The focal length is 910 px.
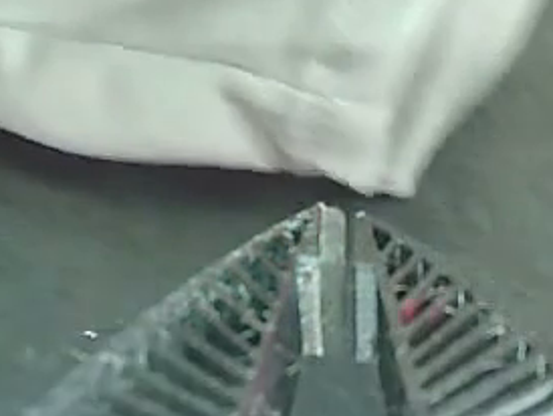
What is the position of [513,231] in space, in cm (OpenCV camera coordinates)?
(5.2, 0.5, 20.1)

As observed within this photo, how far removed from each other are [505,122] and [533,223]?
0.02 m

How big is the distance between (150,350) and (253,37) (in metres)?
0.10

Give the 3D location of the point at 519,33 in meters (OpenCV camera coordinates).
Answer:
(0.052, -0.037, 0.189)

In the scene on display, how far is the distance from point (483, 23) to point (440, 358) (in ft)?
0.34

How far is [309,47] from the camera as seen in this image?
0.19 m

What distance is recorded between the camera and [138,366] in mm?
102

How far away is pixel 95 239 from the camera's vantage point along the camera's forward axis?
0.688ft

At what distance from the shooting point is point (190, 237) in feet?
0.68

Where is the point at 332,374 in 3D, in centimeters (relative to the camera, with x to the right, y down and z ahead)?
(1.3, 3.7, 21.3)

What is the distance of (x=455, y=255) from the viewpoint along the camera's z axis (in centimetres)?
20.4

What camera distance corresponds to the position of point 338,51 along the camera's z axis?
0.613ft

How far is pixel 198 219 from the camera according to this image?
20.7cm

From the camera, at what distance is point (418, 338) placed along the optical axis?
10.7cm

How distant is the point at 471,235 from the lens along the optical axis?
0.20m
